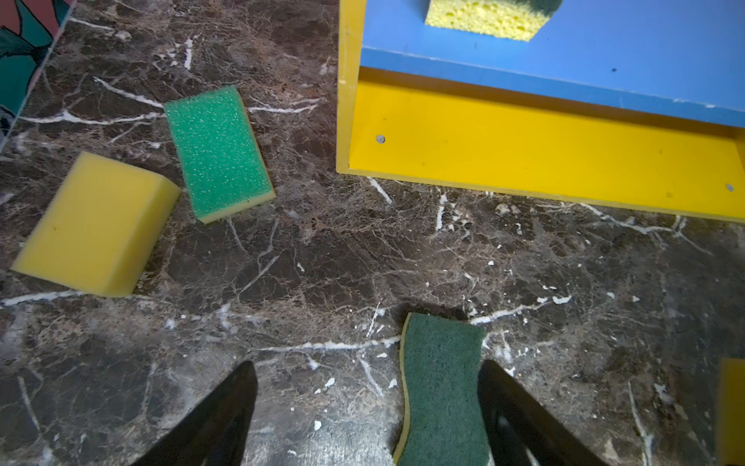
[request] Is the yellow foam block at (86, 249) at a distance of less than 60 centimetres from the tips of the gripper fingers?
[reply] yes
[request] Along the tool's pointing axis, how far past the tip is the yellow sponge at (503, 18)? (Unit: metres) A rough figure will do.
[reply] approximately 0.11 metres
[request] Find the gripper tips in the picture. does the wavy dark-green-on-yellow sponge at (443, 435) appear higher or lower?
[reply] lower
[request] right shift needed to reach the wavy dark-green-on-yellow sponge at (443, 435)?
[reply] yes
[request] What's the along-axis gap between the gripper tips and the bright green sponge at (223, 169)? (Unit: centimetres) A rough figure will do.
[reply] approximately 18 centimetres
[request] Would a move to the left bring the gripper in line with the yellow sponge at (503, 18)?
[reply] no
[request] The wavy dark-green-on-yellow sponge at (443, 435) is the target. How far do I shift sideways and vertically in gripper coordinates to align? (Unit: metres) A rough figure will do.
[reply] right 0.06 metres, down 0.14 metres
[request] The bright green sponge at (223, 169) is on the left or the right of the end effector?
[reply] left
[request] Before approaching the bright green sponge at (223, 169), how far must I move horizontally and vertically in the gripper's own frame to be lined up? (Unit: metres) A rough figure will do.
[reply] left 0.13 metres, up 0.02 metres
